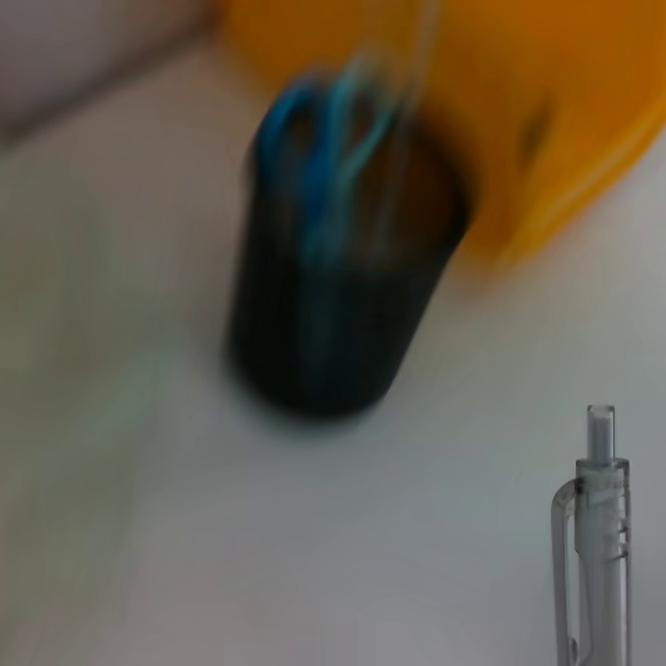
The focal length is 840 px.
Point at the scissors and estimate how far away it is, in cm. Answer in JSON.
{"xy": [325, 167], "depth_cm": 28.5}
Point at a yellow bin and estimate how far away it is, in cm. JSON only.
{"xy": [550, 117], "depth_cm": 33.6}
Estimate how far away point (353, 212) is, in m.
0.284
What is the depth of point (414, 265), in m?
0.282
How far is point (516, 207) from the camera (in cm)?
36.5
